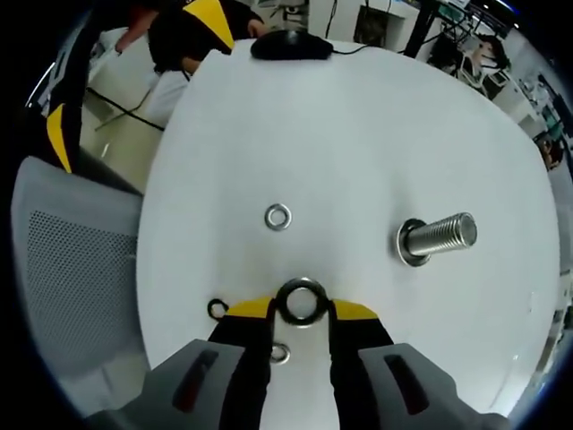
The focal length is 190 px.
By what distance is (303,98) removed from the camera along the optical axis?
0.540 ft

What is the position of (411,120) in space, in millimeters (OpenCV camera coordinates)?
(131, -110, 160)

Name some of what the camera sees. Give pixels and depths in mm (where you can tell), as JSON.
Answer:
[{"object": "upright steel bolt", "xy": [435, 238], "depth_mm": 85}, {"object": "black mouse", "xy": [288, 46]}, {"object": "large washer", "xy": [303, 303], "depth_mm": 122}, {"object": "small washer", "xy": [277, 217], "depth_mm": 137}]

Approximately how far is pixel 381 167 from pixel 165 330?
0.777 ft

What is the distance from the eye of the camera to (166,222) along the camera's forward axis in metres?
0.139

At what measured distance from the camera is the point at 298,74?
0.577 ft

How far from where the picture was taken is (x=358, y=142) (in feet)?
0.496

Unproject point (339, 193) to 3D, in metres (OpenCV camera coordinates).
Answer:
(0.035, -0.019, 0.140)

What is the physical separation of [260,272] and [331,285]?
5.1cm

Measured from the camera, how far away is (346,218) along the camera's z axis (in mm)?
136

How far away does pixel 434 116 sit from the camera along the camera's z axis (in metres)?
0.164

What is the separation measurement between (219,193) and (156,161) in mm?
95

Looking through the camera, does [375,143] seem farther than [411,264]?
Yes

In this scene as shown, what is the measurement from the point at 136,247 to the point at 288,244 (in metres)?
0.155

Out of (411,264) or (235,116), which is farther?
(235,116)

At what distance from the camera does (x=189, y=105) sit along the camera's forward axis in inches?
6.74

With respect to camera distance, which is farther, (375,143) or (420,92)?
(420,92)

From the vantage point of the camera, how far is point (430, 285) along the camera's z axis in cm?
12.1
